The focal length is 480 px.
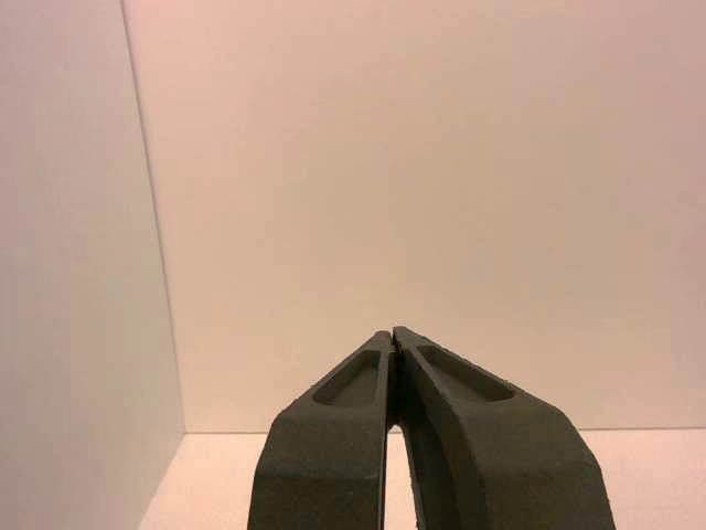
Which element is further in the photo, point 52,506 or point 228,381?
point 228,381

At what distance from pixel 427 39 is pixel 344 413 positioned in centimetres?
52.9

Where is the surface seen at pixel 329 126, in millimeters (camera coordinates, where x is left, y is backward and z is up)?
(28, -564, 163)

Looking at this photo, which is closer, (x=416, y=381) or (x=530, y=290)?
(x=416, y=381)

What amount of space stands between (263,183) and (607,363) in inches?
20.22

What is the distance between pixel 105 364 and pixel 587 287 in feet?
1.89

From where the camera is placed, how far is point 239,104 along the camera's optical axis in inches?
22.10

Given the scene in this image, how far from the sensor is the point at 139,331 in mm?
570

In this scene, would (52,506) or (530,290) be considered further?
(530,290)

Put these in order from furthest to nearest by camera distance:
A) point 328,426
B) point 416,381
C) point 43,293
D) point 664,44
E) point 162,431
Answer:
1. point 162,431
2. point 664,44
3. point 43,293
4. point 416,381
5. point 328,426

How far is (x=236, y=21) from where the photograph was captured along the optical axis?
0.53 m

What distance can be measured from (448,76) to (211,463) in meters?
0.58

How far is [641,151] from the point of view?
55.1cm

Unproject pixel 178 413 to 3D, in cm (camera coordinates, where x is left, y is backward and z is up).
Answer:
(24.5, -67.1, -20.8)

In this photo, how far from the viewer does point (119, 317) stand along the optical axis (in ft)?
1.74

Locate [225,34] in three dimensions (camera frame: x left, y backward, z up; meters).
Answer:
(0.143, -0.537, 0.259)

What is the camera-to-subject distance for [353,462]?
0.232 ft

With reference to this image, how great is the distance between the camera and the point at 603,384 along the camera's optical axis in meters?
0.65

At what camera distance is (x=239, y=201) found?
600 millimetres

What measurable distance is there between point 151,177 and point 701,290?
709mm

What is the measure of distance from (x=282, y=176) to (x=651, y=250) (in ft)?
1.53

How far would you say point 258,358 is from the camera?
0.67 metres

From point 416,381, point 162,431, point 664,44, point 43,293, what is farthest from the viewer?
point 162,431
